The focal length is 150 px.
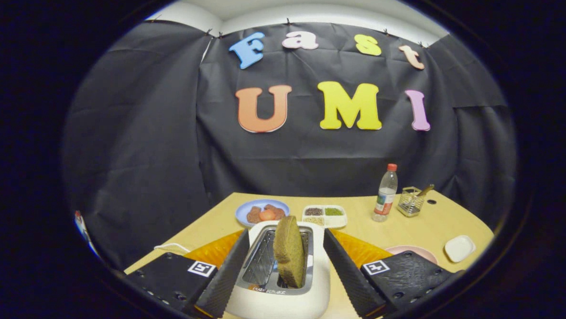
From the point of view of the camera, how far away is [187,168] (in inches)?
29.33

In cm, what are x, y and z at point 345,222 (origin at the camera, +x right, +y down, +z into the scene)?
(20.8, 24.3, 44.3)

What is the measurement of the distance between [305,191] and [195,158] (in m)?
0.678

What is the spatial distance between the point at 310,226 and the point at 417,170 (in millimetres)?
968

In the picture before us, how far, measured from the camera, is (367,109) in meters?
0.742

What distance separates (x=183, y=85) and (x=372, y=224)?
1.189 metres

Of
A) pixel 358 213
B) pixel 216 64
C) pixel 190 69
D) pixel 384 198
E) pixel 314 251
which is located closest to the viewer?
pixel 314 251

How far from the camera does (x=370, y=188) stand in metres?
0.799

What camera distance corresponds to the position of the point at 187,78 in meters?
0.656

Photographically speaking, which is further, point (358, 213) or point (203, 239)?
point (358, 213)

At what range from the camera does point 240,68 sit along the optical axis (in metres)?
0.817

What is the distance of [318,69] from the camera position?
0.751m

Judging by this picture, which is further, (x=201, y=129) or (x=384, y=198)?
(x=201, y=129)

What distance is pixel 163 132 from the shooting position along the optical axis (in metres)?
0.599

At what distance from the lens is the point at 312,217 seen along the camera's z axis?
50.1cm

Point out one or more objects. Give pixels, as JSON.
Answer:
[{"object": "toaster", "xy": [279, 294]}]

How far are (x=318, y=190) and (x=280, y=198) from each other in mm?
238

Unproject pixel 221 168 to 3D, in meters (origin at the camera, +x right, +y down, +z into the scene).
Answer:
(-0.383, 0.064, 0.896)
